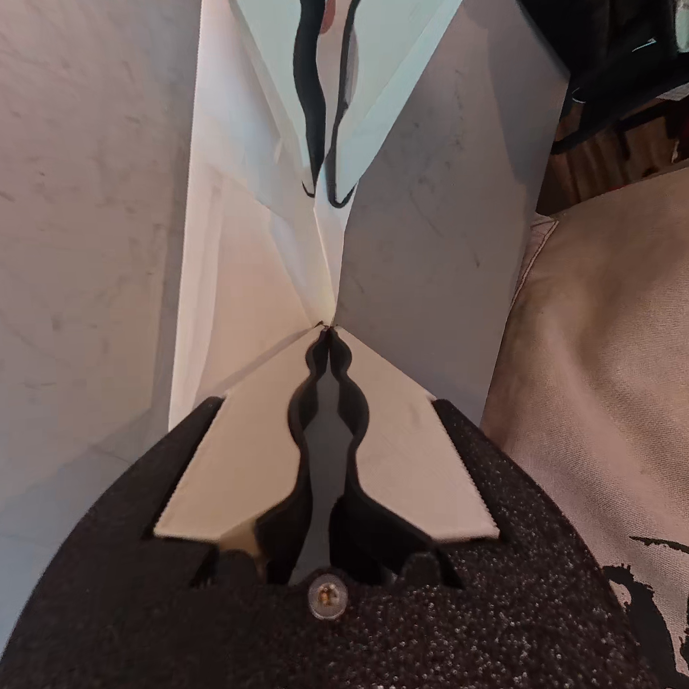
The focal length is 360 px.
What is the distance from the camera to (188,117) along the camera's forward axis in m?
0.126

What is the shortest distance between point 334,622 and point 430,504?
2.8 centimetres

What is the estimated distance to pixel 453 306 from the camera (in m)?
0.220

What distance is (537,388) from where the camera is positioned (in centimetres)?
23.2

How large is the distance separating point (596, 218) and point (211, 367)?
30.0 centimetres

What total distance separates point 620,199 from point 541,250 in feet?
0.185

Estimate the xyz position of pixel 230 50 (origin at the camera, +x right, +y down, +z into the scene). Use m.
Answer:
(-0.042, -0.105, 0.137)

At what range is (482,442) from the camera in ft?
0.274

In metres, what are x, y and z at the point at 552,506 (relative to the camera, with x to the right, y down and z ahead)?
(0.041, 0.032, 0.069)

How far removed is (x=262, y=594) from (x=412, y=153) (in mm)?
210

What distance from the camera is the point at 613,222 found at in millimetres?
269

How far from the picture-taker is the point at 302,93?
0.108 meters

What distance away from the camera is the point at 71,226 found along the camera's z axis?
10.2 centimetres

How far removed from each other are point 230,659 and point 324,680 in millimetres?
12

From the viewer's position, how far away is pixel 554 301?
10.14 inches

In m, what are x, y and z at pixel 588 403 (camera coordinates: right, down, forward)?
(0.142, 0.036, 0.212)

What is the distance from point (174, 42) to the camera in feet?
0.409

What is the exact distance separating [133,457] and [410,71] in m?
0.136
